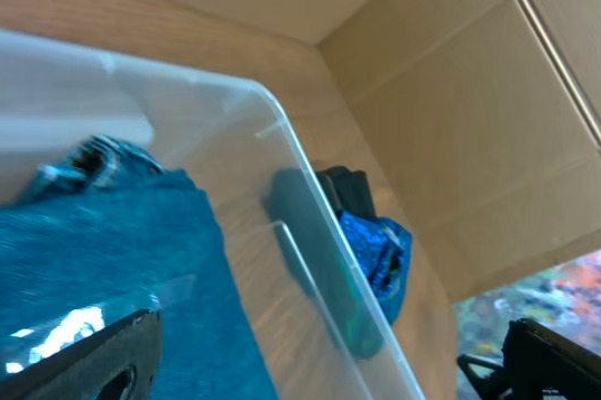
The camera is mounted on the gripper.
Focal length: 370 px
Operator: I need to line up with the container at pixel 62,91. How far sideways? Roughly is fine. Don't use digits.
Robot: eleven centimetres left
Operator: What depth does the camera see the container at pixel 62,91 at? Roughly is fine. Don't use digits.
Robot: fifteen centimetres
